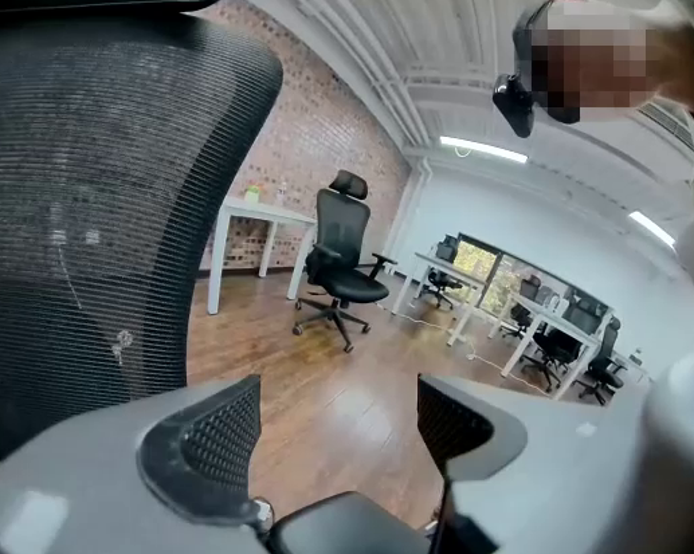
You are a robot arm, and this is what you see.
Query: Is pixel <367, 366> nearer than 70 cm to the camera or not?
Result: No.
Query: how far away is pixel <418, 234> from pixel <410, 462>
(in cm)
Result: Pixel <410, 462> and pixel <418, 234> sit about 398.5 cm from each other.
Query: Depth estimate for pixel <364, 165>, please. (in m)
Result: Along the camera's viewing axis, pixel <364, 165> is 2.734 m out.
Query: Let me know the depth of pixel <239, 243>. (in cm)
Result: Pixel <239, 243> is at a depth of 171.7 cm.
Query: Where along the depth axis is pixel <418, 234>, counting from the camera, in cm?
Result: Pixel <418, 234> sits 408.7 cm from the camera.
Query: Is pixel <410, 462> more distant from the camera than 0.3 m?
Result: Yes.
